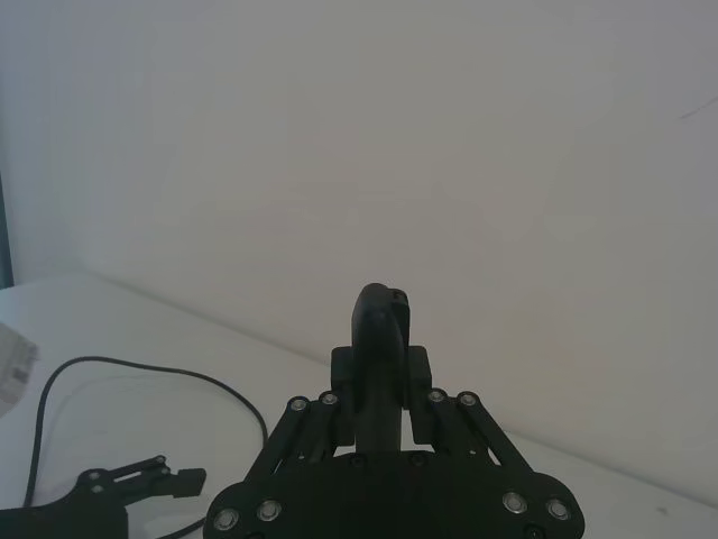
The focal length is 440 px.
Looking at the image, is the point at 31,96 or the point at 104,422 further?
the point at 31,96

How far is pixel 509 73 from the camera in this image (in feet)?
1.28

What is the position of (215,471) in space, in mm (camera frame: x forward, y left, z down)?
(390, 129, 180)

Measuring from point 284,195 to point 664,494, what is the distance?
52.1 centimetres

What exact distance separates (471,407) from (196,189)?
0.55 meters

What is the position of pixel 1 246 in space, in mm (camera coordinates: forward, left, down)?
(829, 683, -44)

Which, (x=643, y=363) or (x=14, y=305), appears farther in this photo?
(x=14, y=305)

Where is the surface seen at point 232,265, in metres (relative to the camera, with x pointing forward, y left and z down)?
(0.612, 0.178, -0.006)

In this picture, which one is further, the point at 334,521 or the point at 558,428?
the point at 558,428

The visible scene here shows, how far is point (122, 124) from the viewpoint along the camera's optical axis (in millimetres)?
617

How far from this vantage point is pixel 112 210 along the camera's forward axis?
2.243 ft

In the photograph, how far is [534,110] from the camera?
39.2cm

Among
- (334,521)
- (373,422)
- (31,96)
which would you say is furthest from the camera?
(31,96)

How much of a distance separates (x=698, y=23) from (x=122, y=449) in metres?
0.59

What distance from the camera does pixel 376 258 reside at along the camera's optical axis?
0.51 metres

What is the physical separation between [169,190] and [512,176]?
0.46 meters

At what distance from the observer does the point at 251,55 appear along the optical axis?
1.635 feet

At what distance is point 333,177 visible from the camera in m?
0.50

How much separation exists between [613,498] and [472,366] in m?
0.18

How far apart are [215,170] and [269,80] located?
0.466 feet

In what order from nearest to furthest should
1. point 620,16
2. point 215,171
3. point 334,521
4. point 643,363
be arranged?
point 334,521
point 620,16
point 643,363
point 215,171

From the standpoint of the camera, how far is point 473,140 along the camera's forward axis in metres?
0.42

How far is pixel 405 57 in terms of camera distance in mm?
426
